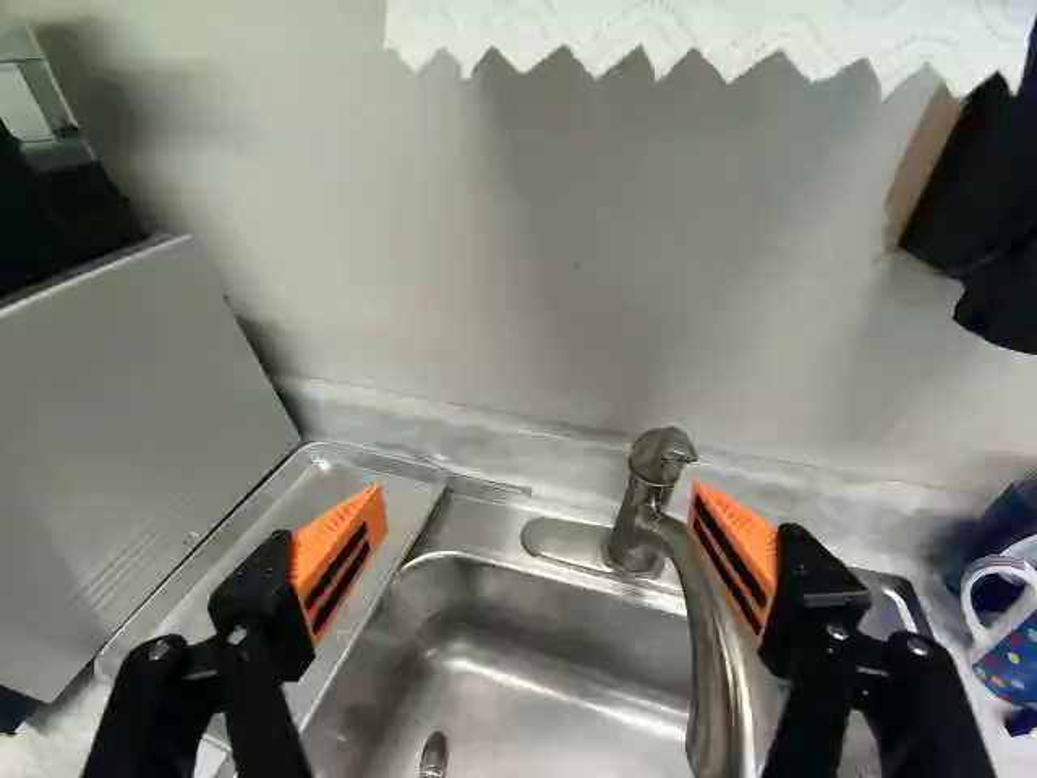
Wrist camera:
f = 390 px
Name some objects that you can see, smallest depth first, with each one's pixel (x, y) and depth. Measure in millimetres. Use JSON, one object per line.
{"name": "stainless steel faucet", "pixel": [720, 738], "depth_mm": 188}
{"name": "stainless steel sink", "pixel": [525, 665], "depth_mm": 526}
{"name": "metal tray", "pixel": [316, 477], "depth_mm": 549}

